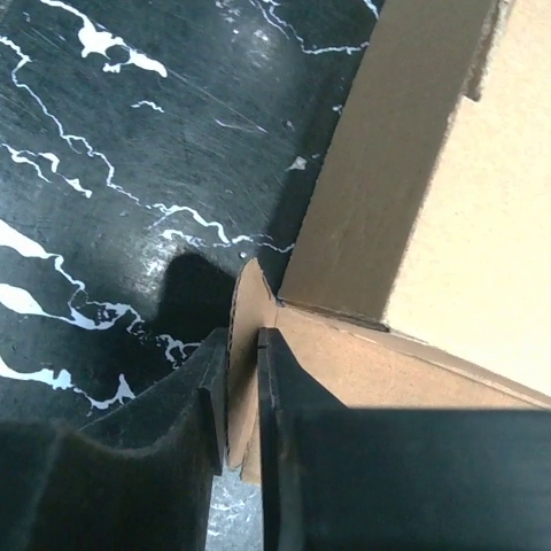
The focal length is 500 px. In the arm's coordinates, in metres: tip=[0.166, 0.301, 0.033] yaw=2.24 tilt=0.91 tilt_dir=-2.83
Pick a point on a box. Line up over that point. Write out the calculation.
Box: at (522, 264)
Going straight down, the gripper lands at: (242, 339)
Gap right in the picture: about 0.062 m
Gap up in the picture: about 0.022 m
Picture right, in the arm's axes = (cos(yaw), sin(yaw)) = (cos(2.24), sin(2.24)) = (-0.620, 0.784)
Picture up, in the arm's axes = (-sin(yaw), cos(yaw)) = (-0.784, -0.620)
Move = gap right * picture right + gap up * picture up = 0.062 * (-0.620, 0.784) + 0.022 * (-0.784, -0.620) = (-0.056, 0.035) m
Goal = tip + move = (0.166, 0.301) + (-0.056, 0.035) = (0.110, 0.336) m
Distance to move = sqrt((-0.056)^2 + 0.035^2) = 0.066 m
Lined up already (within 0.02 m)? 0.066 >= 0.02, so no
